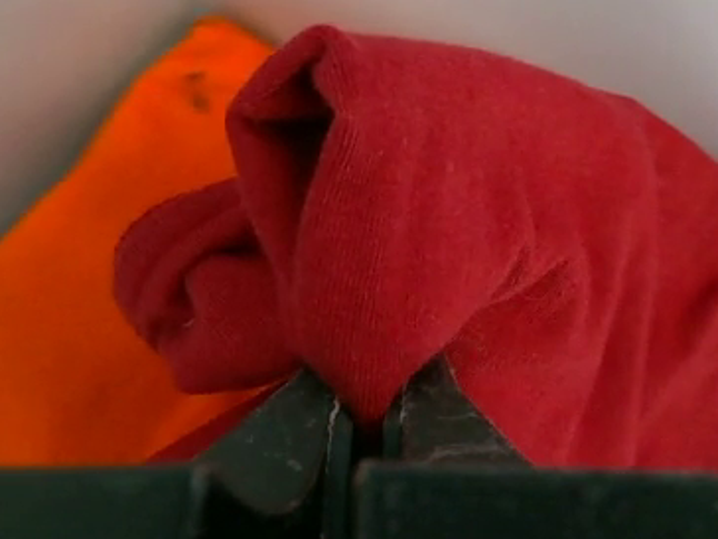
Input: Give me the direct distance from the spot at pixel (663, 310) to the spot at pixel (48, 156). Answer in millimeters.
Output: 219 mm
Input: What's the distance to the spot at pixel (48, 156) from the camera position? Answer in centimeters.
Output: 27.5 cm
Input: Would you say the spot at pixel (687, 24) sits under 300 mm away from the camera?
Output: yes
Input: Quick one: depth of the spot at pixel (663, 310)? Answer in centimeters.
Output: 26.0 cm
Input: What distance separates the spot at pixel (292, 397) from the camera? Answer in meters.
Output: 0.103 m
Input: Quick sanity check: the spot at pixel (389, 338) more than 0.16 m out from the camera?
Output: no
